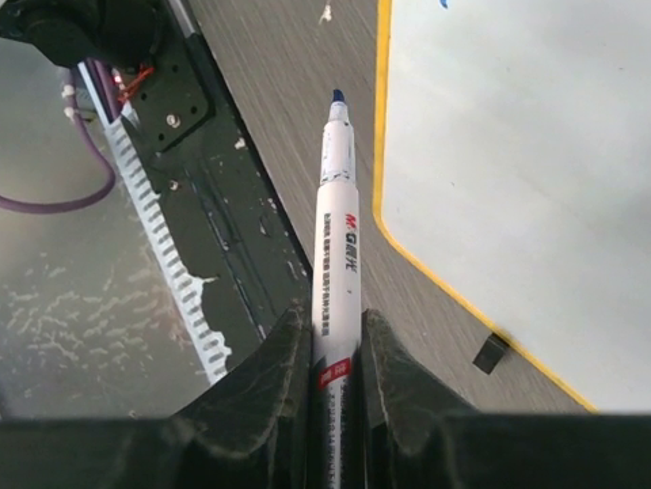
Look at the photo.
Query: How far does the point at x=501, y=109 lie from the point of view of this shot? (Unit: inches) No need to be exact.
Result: Somewhere near 8 inches.
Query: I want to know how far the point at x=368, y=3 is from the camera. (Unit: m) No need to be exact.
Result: Roughly 0.41 meters.
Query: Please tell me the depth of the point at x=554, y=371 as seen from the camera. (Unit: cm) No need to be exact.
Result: Somewhere near 33 centimeters.
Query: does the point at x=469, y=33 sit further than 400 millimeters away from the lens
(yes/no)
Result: no
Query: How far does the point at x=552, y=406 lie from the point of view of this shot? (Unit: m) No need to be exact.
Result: Depth: 0.36 meters.
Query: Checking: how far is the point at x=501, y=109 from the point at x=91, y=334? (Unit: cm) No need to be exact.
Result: About 46 centimeters apart.
